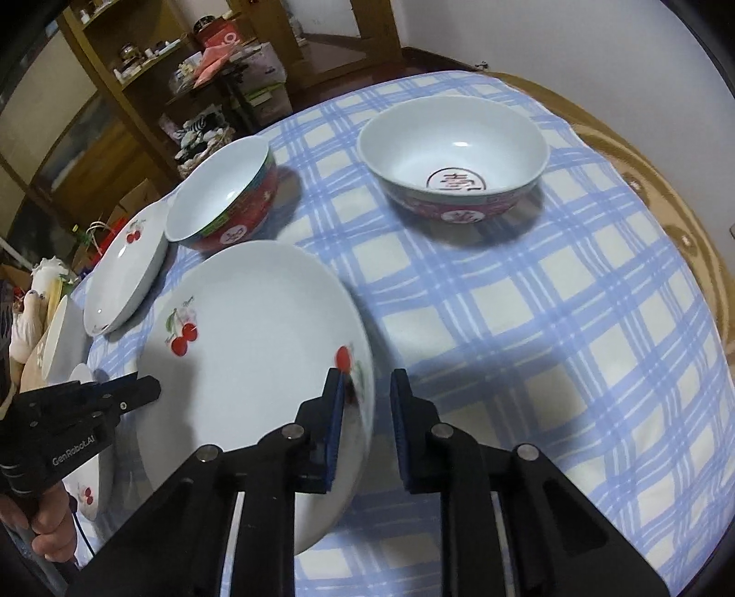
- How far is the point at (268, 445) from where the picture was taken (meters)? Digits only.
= 0.069
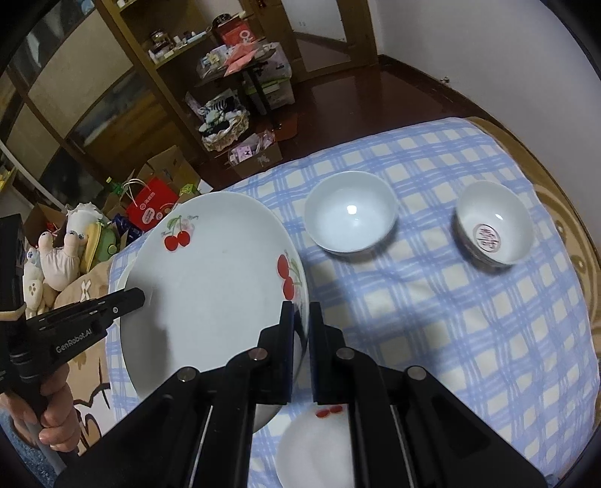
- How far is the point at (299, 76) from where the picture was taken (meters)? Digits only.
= 1.460
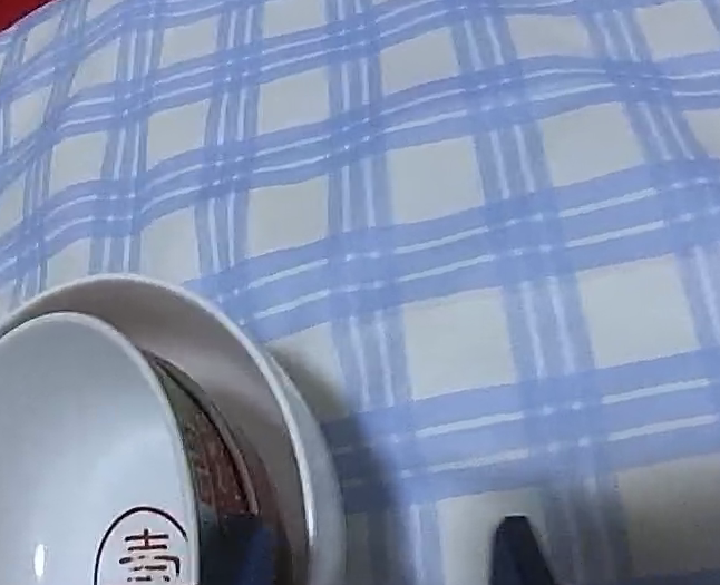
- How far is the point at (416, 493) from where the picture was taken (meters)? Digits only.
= 0.179
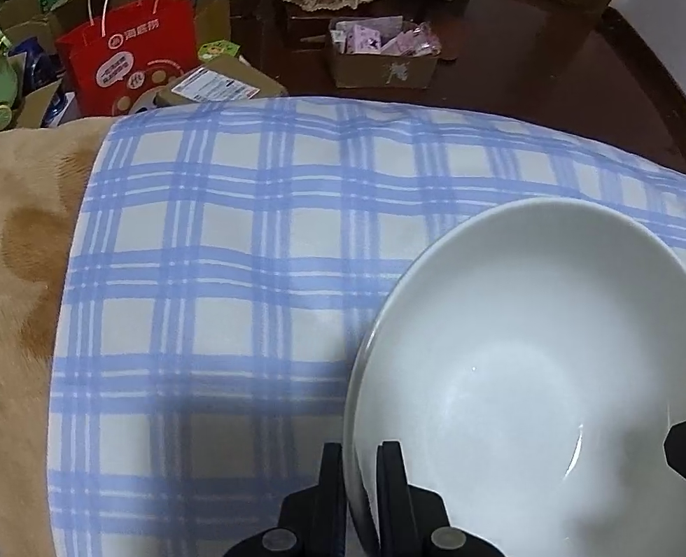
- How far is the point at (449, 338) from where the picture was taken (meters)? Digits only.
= 0.141
